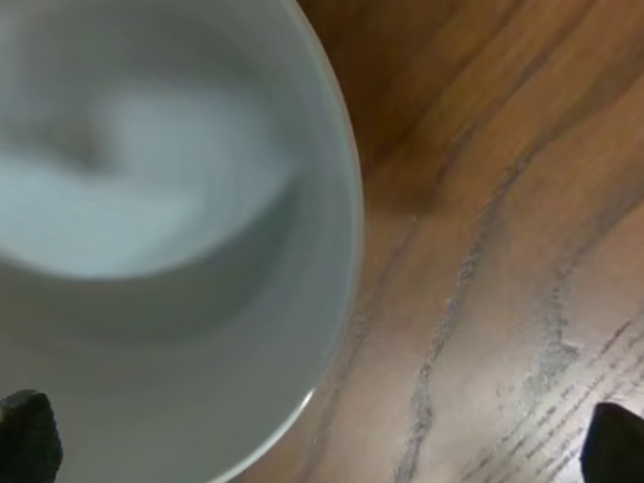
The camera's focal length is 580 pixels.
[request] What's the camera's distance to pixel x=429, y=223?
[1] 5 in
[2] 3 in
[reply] [1]
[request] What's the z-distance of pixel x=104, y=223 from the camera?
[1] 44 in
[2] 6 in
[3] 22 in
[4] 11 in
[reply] [2]
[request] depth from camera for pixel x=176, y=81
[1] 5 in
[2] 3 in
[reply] [1]
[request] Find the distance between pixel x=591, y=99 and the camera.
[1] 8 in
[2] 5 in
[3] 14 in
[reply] [2]
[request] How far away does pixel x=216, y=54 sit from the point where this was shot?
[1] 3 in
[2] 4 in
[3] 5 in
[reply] [3]
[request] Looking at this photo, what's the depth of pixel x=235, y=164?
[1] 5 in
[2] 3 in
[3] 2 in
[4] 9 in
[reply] [1]
